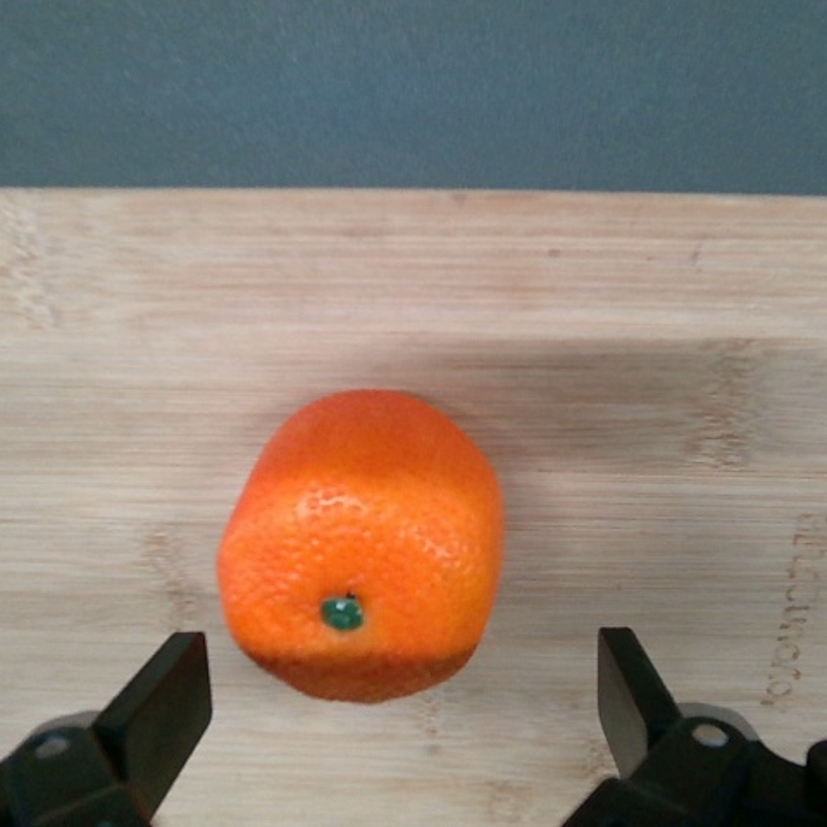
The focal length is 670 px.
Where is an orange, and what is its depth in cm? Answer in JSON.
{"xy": [360, 545], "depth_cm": 13.3}
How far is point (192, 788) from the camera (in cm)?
22.6
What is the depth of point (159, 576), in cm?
19.9
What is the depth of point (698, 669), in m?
0.206
